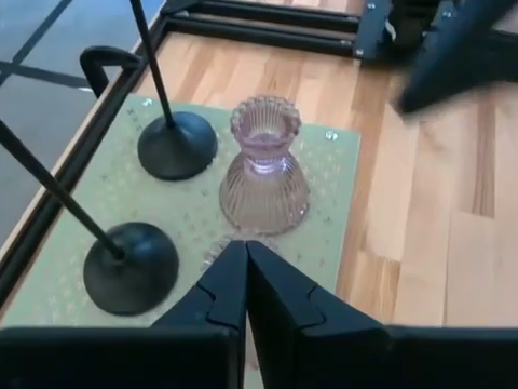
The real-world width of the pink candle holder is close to 5 centimeters.
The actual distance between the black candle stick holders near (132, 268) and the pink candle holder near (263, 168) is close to 11 centimeters.
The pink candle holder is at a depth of 22 centimeters.
